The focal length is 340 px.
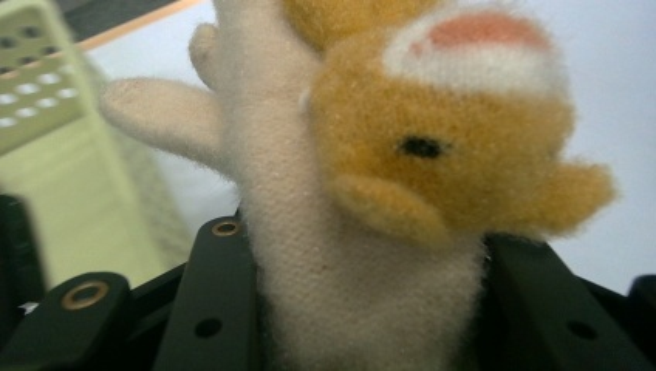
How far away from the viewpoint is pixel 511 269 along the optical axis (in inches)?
2.59

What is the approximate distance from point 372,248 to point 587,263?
211mm

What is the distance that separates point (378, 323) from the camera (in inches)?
2.73

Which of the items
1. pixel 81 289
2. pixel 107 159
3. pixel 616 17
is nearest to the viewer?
pixel 81 289

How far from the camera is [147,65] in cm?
27.4

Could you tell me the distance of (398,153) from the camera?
0.062 metres

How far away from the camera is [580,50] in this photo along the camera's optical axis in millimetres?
262

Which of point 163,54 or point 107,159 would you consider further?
point 163,54

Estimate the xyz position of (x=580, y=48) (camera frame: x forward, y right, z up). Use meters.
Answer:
(0.263, 0.199, 0.108)

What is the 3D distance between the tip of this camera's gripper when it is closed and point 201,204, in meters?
0.153

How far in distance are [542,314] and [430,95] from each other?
4.1cm

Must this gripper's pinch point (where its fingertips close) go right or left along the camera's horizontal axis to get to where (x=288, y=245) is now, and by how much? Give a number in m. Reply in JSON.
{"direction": "left", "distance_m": 0.018}

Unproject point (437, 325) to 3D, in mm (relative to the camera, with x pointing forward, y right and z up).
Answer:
(69, 23, -29)

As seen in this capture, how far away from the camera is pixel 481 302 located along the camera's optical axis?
2.81 inches

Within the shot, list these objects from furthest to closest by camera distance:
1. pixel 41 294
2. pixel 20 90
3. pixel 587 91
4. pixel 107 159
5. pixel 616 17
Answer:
pixel 616 17 > pixel 587 91 > pixel 20 90 > pixel 41 294 > pixel 107 159

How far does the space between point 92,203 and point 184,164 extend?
0.222 ft

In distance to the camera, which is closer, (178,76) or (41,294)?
(41,294)

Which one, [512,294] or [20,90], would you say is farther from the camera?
[20,90]

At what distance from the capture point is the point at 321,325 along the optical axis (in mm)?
69

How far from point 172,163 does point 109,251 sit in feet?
0.233

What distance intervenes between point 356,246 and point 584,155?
24.1 cm

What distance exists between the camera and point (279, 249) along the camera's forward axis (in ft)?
0.229

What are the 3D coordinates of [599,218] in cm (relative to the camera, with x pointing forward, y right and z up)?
(21.7, 17.7, -2.1)

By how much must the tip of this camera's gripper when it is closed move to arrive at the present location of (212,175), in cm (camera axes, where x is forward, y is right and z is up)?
(12.5, -9.1, 0.9)

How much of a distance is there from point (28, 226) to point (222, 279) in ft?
0.789

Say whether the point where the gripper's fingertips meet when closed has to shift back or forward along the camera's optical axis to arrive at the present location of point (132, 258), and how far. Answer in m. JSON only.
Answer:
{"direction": "forward", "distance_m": 0.107}

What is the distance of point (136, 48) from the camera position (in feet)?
0.922
